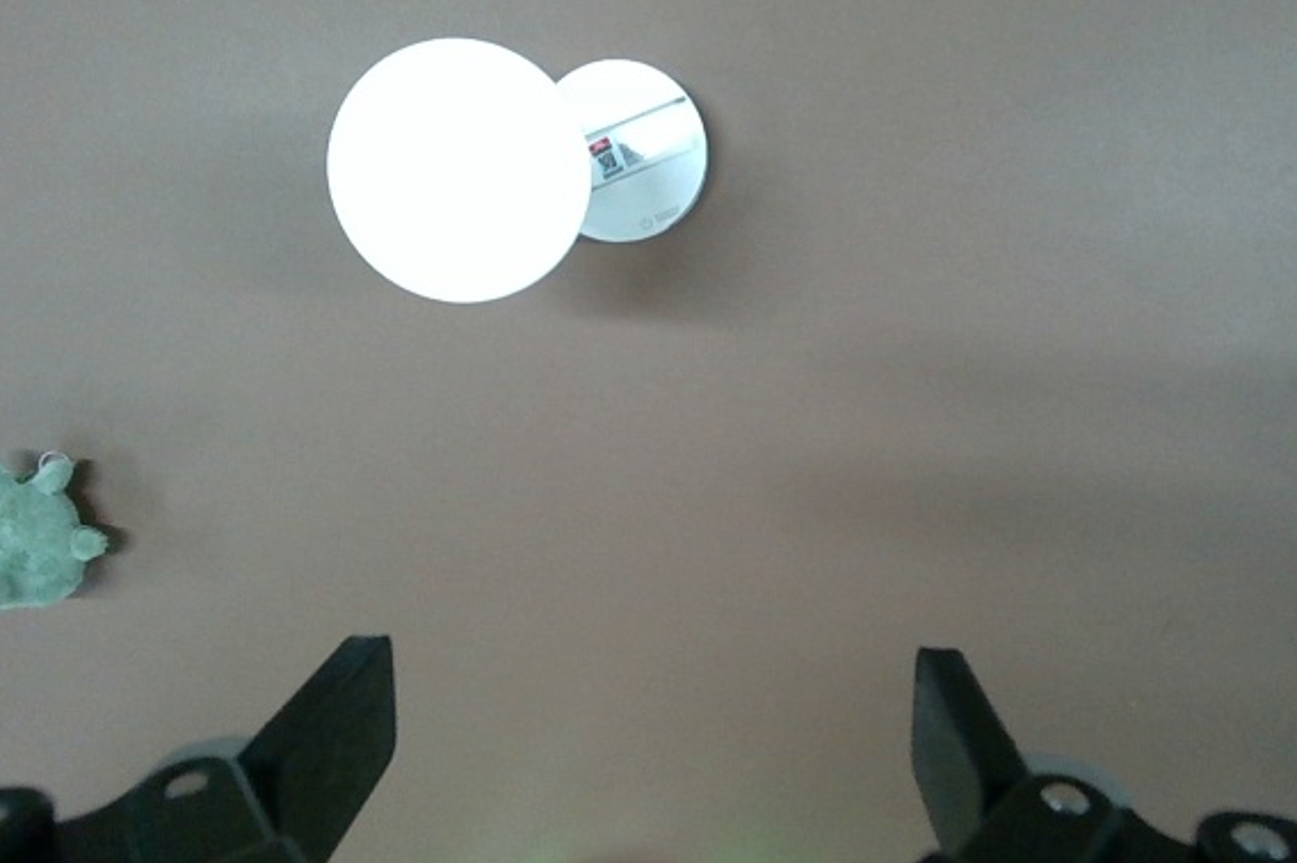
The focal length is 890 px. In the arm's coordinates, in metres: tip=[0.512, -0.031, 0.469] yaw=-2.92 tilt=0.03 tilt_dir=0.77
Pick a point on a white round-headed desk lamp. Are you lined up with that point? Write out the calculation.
White round-headed desk lamp: pixel (457, 172)
Going straight down, the gripper lands at: (712, 382)
Error right in the image ~ -0.107 m
Error up in the image ~ 0.126 m
Image right, in the arm's axes = (cos(yaw), sin(yaw)) = (cos(-2.92), sin(-2.92)) = (-0.976, -0.220)
Image up, in the arm's axes = (-sin(yaw), cos(yaw)) = (0.220, -0.976)
Move = error right * image right + error up * image up = -0.107 * (-0.976, -0.220) + 0.126 * (0.220, -0.976) = (0.132, -0.099) m
Target = tip + move = (0.512, -0.031) + (0.132, -0.099) = (0.644, -0.130) m
Distance to move = sqrt(0.132**2 + (-0.099)**2) = 0.165 m
Lined up (within 0.02 m)? 0.165 >= 0.02, so no
